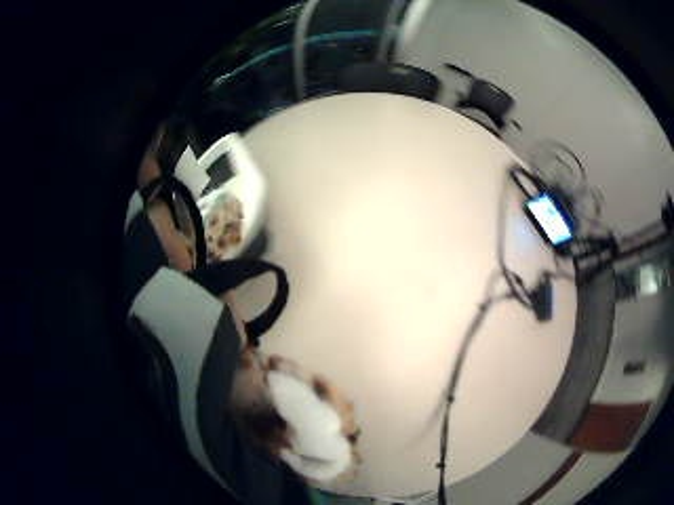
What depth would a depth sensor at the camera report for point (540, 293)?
roughly 0.26 metres
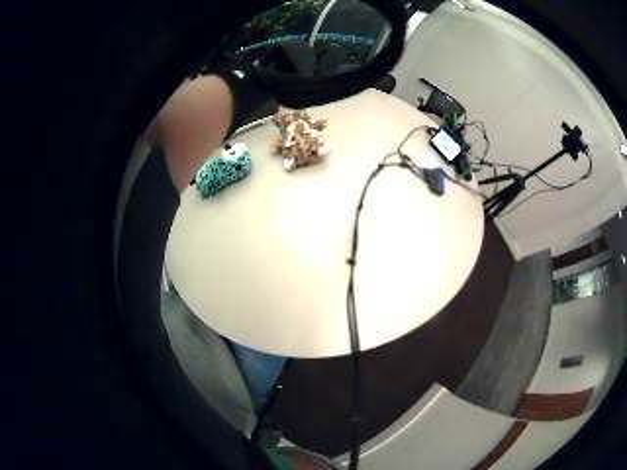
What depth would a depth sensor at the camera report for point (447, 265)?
roughly 0.32 metres
